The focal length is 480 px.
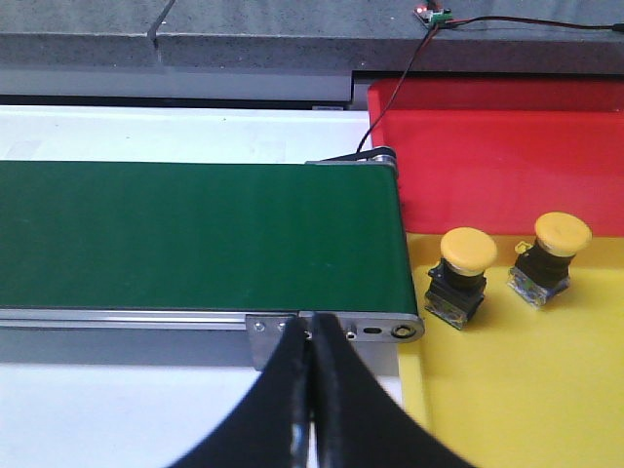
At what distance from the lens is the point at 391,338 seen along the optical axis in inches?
12.47

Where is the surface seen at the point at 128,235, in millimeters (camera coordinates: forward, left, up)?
(354, 133, -9)

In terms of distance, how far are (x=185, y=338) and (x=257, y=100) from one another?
1.108 ft

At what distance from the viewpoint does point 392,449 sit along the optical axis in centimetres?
6.3

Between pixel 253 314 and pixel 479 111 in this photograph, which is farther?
pixel 479 111

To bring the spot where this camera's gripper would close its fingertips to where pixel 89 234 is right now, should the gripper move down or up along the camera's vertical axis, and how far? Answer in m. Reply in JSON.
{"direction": "up", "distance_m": 0.023}

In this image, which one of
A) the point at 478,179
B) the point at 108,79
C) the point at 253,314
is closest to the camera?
the point at 253,314

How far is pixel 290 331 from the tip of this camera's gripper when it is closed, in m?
0.018

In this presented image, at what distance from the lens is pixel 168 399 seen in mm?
341

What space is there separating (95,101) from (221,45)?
0.193 meters

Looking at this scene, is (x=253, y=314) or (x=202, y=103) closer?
(x=253, y=314)

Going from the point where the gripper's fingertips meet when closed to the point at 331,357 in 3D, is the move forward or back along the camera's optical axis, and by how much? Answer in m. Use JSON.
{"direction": "back", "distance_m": 0.026}

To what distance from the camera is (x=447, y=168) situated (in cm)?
51.6

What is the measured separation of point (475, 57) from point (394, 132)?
4.60 inches

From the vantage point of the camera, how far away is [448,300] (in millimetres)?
364

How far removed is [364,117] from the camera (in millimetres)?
592

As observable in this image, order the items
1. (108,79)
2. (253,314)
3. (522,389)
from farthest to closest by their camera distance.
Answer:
1. (108,79)
2. (522,389)
3. (253,314)

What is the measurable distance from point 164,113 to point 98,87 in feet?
0.276

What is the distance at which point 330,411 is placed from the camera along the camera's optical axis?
75 millimetres

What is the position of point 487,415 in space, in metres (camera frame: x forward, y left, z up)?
(0.329, -0.122, -0.131)

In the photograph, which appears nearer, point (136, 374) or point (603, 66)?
point (136, 374)

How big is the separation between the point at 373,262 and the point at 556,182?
27.4 cm

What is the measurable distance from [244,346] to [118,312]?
9.8 centimetres

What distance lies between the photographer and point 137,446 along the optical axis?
0.320 meters

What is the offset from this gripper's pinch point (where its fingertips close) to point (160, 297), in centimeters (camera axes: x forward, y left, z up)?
(19.9, 10.0, -1.7)

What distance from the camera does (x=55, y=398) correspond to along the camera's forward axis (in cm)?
34.4

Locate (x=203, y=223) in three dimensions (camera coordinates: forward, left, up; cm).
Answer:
(36.3, 8.0, -0.1)
